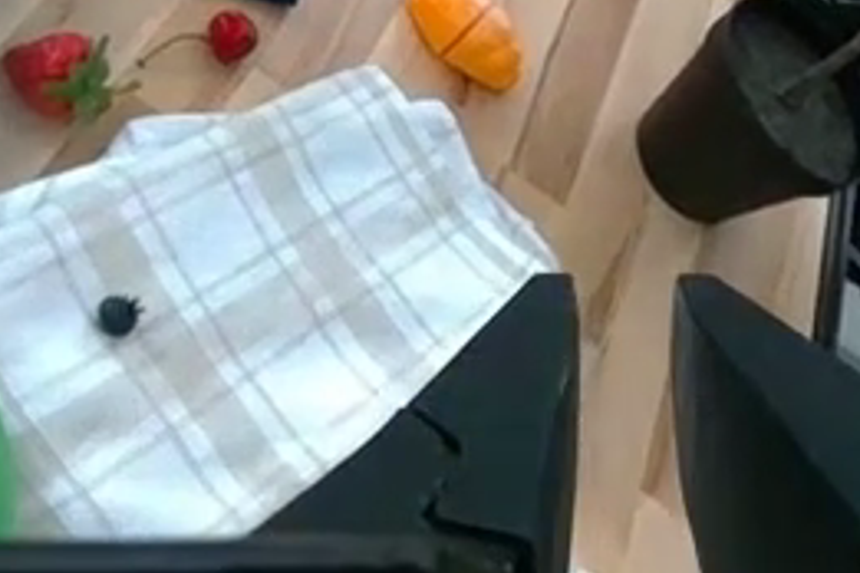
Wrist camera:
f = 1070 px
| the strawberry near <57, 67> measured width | 4 cm |
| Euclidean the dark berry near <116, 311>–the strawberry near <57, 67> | 10 cm |
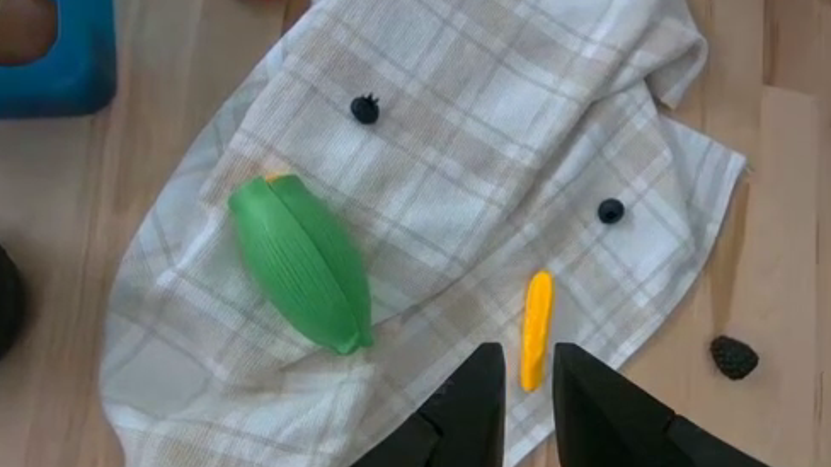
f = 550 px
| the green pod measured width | 4 cm |
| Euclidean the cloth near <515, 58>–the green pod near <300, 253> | 17 cm |
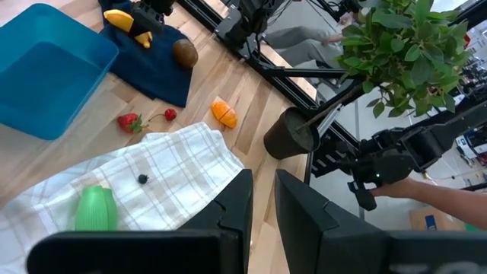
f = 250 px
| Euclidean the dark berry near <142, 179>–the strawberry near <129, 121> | 10 cm |
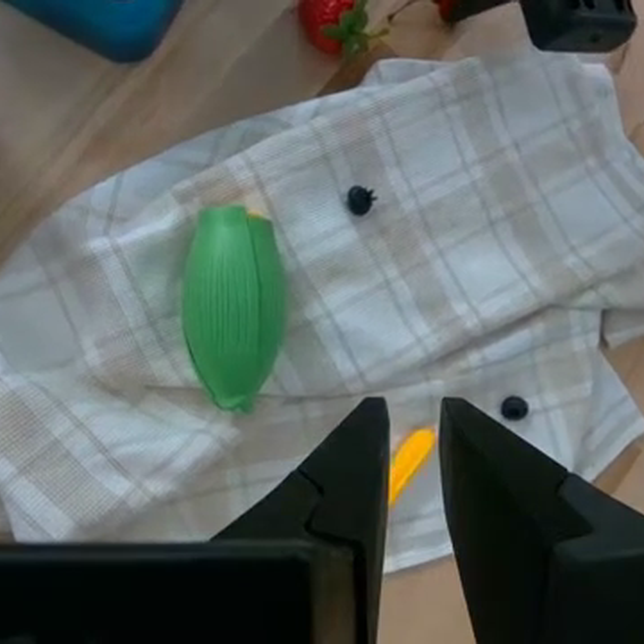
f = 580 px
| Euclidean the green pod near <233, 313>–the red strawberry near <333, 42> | 18 cm |
